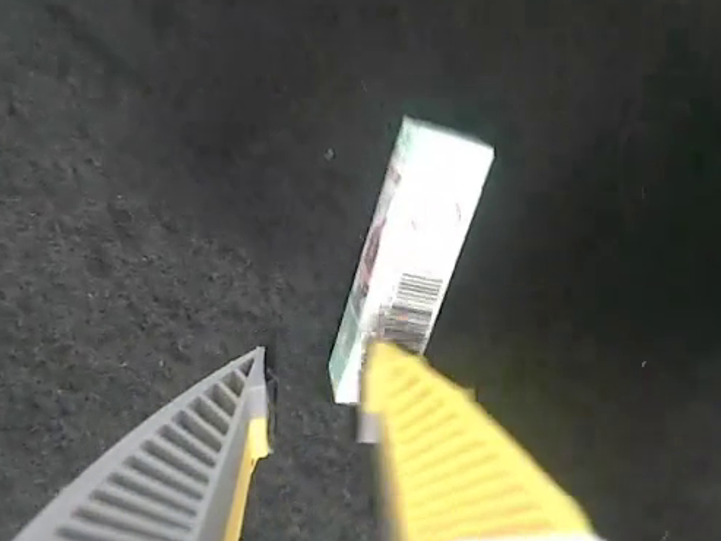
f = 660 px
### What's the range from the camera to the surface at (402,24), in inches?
I'd estimate 5.0 inches.

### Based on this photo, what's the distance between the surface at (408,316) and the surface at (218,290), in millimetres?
It comes to 45 millimetres.

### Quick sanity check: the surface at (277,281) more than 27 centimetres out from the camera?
nope

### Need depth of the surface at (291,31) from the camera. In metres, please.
I'd estimate 0.126 metres.

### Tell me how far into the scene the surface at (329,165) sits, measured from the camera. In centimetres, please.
Around 14.0 centimetres.

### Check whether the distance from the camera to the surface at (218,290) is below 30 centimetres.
yep

